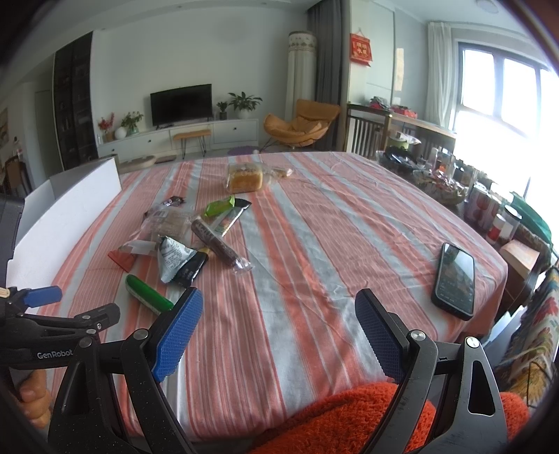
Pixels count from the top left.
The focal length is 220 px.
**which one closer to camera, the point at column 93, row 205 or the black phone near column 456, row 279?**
The black phone near column 456, row 279.

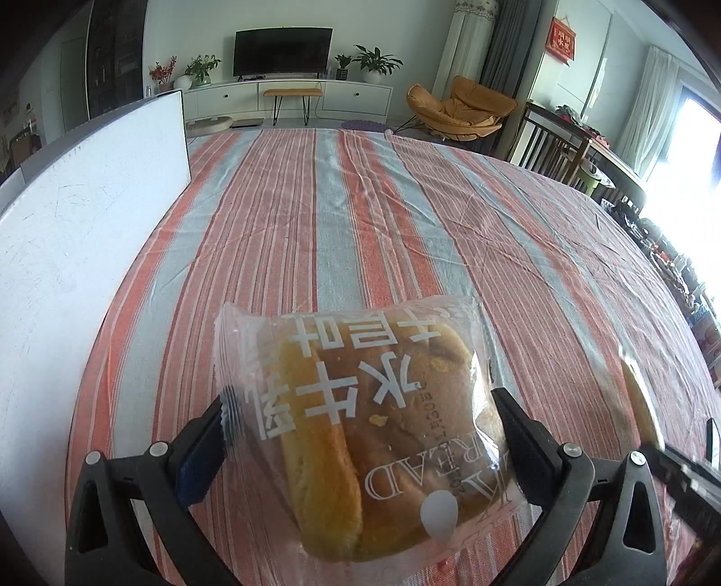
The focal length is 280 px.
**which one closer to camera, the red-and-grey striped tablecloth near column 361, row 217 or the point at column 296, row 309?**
The point at column 296, row 309.

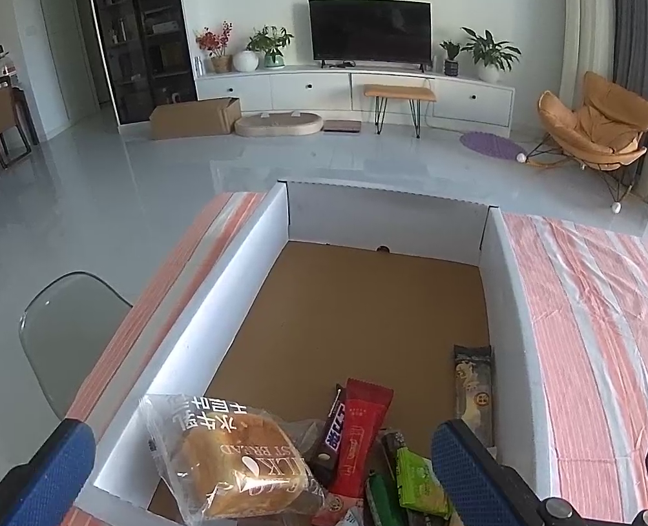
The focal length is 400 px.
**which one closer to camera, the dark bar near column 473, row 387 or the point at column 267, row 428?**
The point at column 267, row 428.

